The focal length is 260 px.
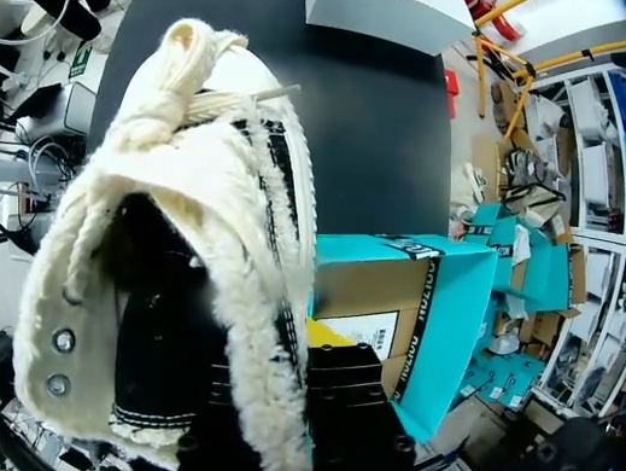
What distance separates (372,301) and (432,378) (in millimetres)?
211

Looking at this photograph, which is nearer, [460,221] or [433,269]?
[433,269]

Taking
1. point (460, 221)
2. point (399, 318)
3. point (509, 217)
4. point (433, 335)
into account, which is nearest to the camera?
point (433, 335)

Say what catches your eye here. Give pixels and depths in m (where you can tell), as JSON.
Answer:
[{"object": "shoebox", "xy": [396, 294], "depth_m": 0.447}, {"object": "shoe", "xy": [189, 280]}]

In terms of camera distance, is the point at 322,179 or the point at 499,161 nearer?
the point at 322,179

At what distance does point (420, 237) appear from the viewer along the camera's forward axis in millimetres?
405

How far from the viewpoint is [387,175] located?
415 mm

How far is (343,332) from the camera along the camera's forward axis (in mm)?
437

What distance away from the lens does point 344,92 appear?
1.243 ft

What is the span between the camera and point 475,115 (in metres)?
1.36

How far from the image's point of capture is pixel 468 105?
1.34 meters

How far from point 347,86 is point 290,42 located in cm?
12.9

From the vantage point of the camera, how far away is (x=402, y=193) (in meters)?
0.43

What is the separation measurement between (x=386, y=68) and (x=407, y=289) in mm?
420

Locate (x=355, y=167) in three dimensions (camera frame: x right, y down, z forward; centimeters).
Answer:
(6.9, -11.0, 40.0)

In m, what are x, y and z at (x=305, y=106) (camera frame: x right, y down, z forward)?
(-0.010, -0.204, 0.368)

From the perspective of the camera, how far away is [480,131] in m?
1.38

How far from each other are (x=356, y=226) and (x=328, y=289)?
11.3 cm
